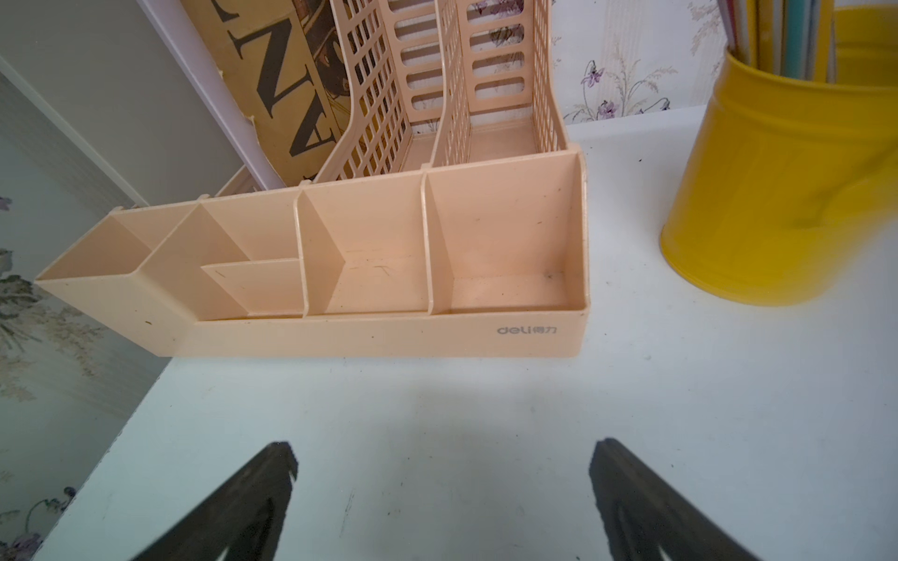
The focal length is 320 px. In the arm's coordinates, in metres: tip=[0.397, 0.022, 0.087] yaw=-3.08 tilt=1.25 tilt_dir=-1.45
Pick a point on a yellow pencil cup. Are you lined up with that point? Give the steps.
Yellow pencil cup: pixel (767, 184)
Going straight down, the gripper lands at: (476, 511)
Error right in the picture ≈ 0.155 m
Error up in the picture ≈ 0.101 m
Picture right, in the arm's axes = (cos(yaw), sin(yaw)) = (cos(-3.08), sin(-3.08)) = (-0.998, -0.062)
Picture up, in the arm's axes = (-sin(yaw), cos(yaw)) = (0.062, -0.998)
Move = error right × picture right + error up × picture up = 0.155 × (-0.998, -0.062) + 0.101 × (0.062, -0.998) = (-0.148, -0.110) m
Target = tip + move = (0.397, 0.022) + (-0.148, -0.110) = (0.249, -0.088) m
Distance to move = √((-0.148)² + (-0.110)²) = 0.184 m
Lined up (within 0.02 m)? 0.184 ≥ 0.02, so no
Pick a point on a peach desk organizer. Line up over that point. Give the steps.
Peach desk organizer: pixel (379, 273)
Going straight down, the gripper lands at: (476, 511)
Error right in the picture ≈ -0.054 m
Error up in the picture ≈ 0.129 m
Picture right, in the arm's axes = (cos(yaw), sin(yaw)) = (cos(-3.08), sin(-3.08)) = (-0.998, -0.062)
Picture up, in the arm's axes = (-sin(yaw), cos(yaw)) = (0.062, -0.998)
Move = error right × picture right + error up × picture up = -0.054 × (-0.998, -0.062) + 0.129 × (0.062, -0.998) = (0.062, -0.125) m
Target = tip + move = (0.397, 0.022) + (0.062, -0.125) = (0.459, -0.103) m
Distance to move = √(0.062² + (-0.125)²) = 0.140 m
Already lined up (within 0.02 m)? 0.140 ≥ 0.02, so no
